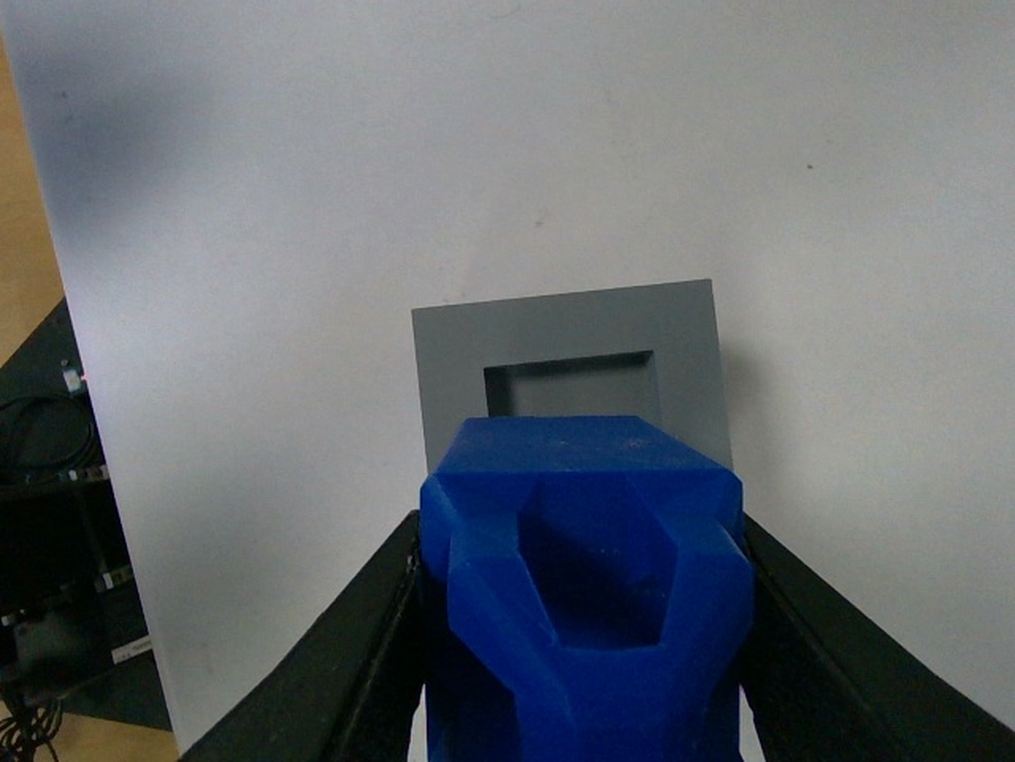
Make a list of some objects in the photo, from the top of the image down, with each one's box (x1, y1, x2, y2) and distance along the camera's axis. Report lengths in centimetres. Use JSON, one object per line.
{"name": "black electronic device", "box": [0, 302, 168, 729], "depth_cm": 75.1}
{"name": "black cable", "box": [0, 394, 100, 486], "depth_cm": 90.5}

